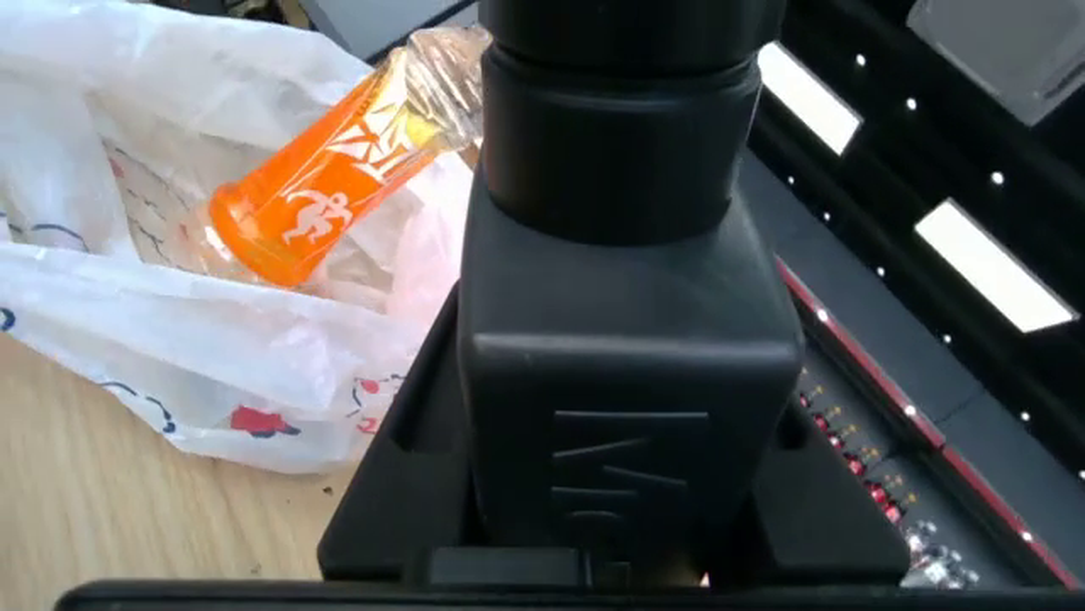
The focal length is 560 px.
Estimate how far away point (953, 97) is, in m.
3.071
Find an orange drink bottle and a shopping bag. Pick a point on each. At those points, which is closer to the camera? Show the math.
Orange drink bottle: at (322, 179), depth ≈ 28.5 cm
Shopping bag: at (170, 374), depth ≈ 19.0 cm
Depths: 19.0 < 28.5
Closer to the camera: shopping bag
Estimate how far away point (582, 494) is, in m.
0.073
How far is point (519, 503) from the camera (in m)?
0.074
